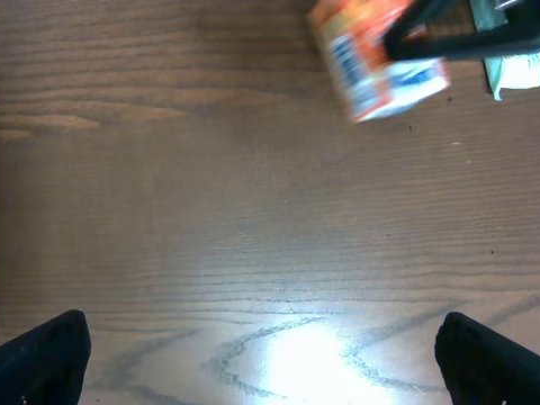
TCP centering move for the packet at (376, 56): Right by 6.7 centimetres, up by 5.6 centimetres
the packet at (376, 56) along-axis distance ahead of gripper: 15.6 centimetres
